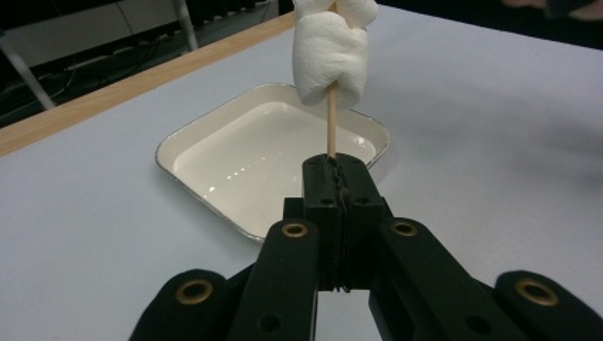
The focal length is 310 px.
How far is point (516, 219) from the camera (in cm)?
21.2
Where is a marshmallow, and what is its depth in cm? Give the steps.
Position in the image: (334, 53)
Edges: (293, 59), (366, 59)
Size in the image = 366 − 293 = 73 px
Physical size ≈ 3.6 cm
Distance = focal length × physical size / size in the image = 310 × 3.6 / 73 = 15.3 cm
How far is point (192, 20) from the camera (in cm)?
202.4
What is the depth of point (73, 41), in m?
1.374
